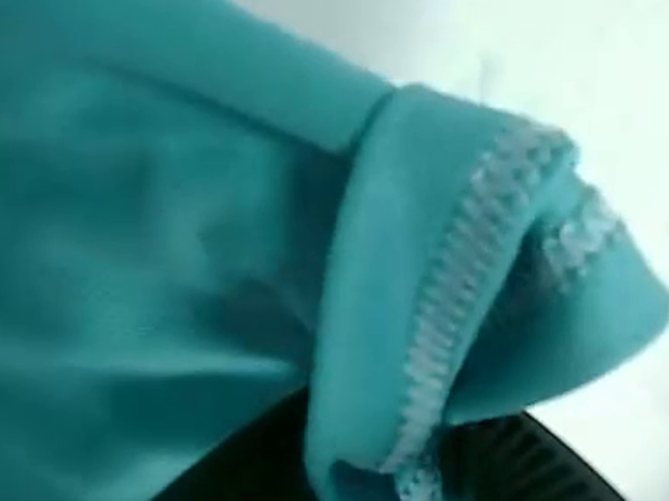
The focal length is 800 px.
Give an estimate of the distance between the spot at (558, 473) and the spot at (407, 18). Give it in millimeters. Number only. 92
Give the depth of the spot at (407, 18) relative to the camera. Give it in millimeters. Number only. 155
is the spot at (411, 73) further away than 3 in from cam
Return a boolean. True
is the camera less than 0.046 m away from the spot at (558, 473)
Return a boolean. False
